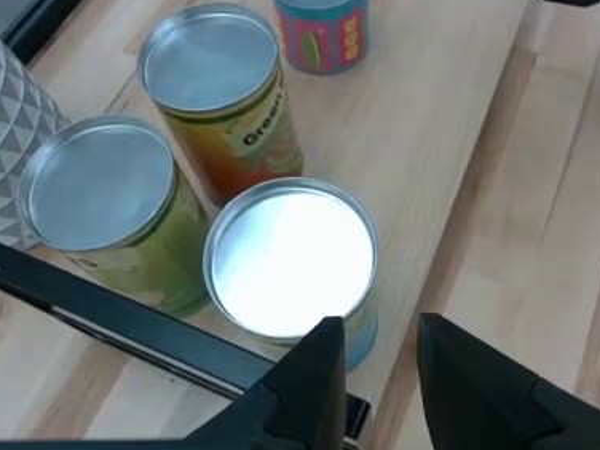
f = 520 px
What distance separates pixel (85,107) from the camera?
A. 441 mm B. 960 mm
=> A.
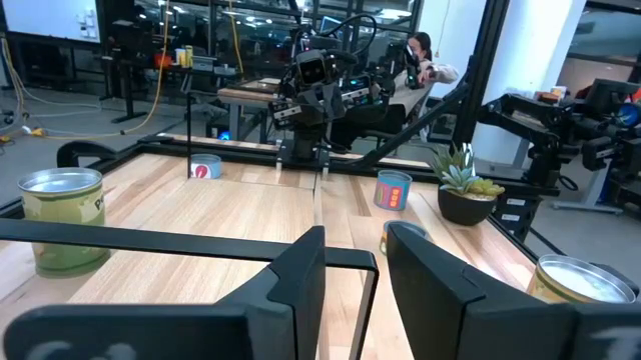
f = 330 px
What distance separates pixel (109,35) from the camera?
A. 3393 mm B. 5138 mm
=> A.
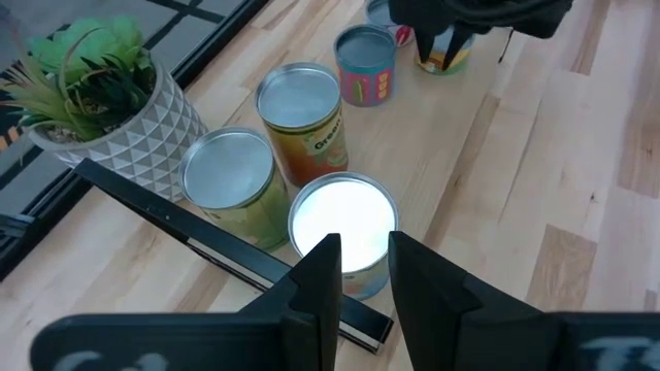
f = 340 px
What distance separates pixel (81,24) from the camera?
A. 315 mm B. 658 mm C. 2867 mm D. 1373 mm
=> A.
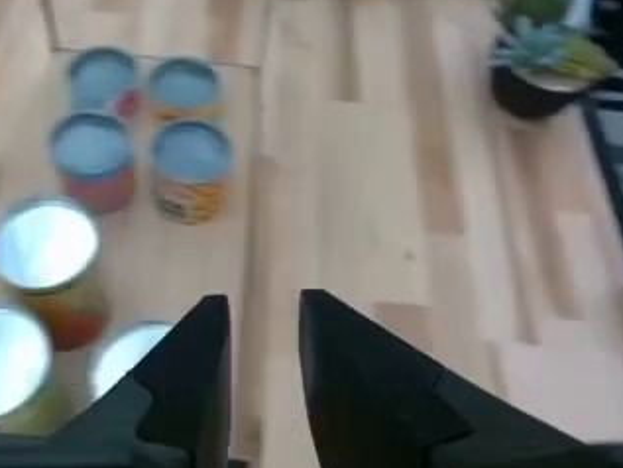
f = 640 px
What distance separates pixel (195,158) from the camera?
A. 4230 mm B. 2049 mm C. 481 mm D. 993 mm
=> C.
